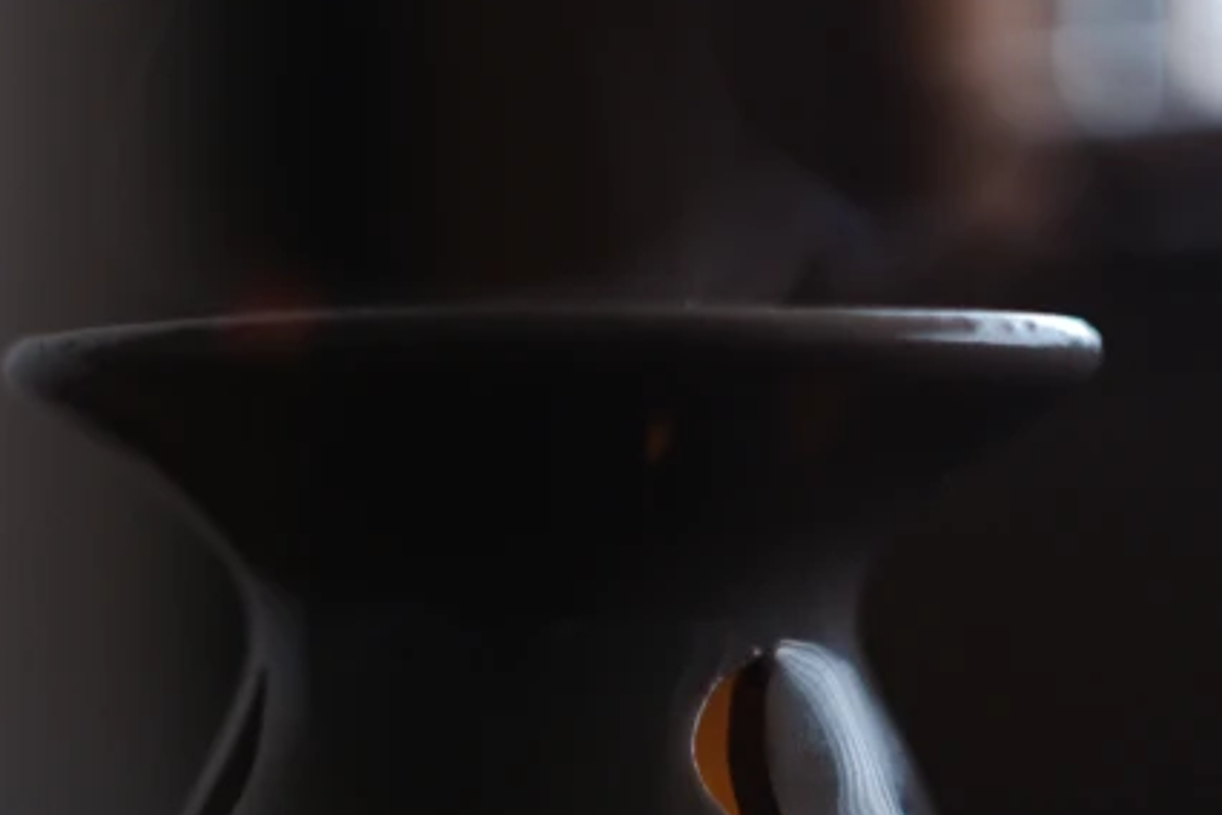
How much distance separates the camera from the flared rim of burner? Use centimetres. Digits only.
Answer:
37.4
Is the separation between pixel (1031, 374) and the camera under 17 centimeters?
Answer:
No
Camera distance of pixel (681, 569)? Use centimetres. Digits only.
Answer:
39.3
Could you estimate how far pixel (870, 391) is from the camera? Use centimetres. Digits only.
Answer:
38.3
what depth is pixel (474, 790) at
Use centimetres. Digits only.
Answer:
39.1
If you measured straight from pixel (1031, 374) to the flared rim of burner at (592, 337) with a ruler, what would you get? Use centimetres. Digits only.
Answer:
4.2
